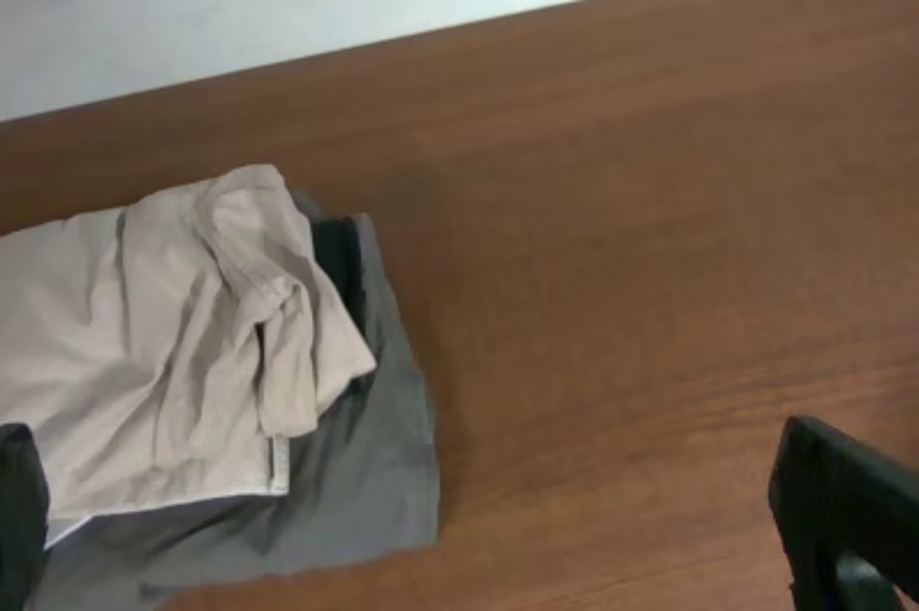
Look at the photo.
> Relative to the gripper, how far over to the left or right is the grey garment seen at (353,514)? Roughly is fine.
3cm to the left
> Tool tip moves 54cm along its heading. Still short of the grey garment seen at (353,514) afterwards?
No
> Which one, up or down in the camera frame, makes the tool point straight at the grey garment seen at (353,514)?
Down
